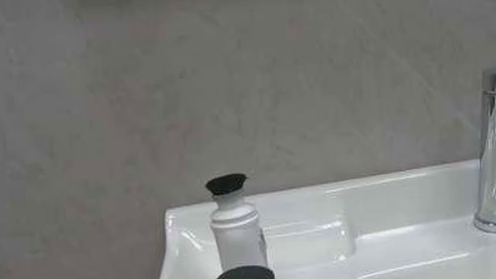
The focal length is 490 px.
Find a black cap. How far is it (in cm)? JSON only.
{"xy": [221, 185], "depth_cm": 38.4}
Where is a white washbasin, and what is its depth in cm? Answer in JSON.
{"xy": [365, 250], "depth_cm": 58.3}
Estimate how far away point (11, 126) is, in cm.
54.1
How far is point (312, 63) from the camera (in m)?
0.58
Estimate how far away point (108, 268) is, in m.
0.60
